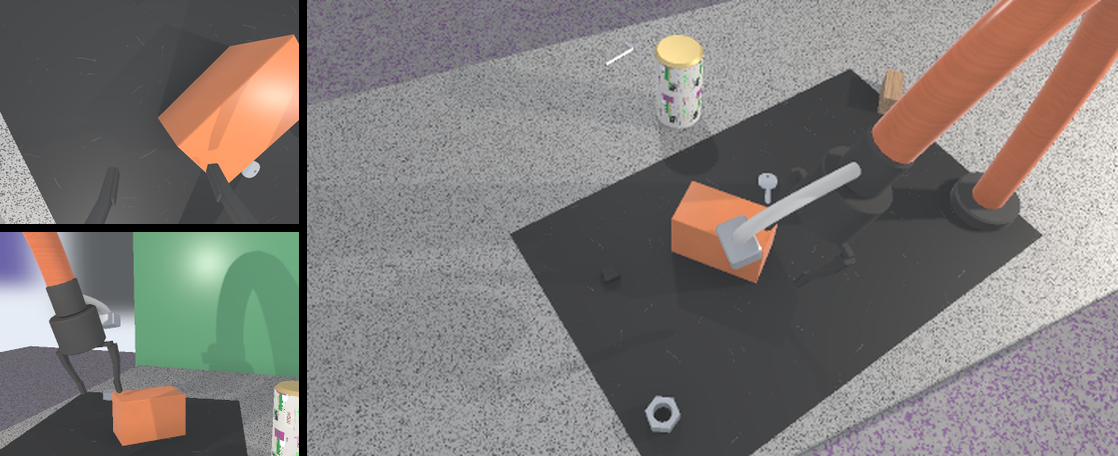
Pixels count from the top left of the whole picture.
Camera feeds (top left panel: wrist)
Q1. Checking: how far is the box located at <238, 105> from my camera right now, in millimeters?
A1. Roughly 123 mm from the viewpoint.

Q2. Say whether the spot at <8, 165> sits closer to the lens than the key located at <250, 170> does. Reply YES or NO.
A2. YES

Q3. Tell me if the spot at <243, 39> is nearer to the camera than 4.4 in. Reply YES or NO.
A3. NO

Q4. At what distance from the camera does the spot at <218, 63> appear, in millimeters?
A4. Maybe 175 mm.

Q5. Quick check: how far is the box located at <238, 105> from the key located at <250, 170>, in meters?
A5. roughly 0.165 m

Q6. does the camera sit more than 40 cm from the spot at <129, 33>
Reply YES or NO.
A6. NO

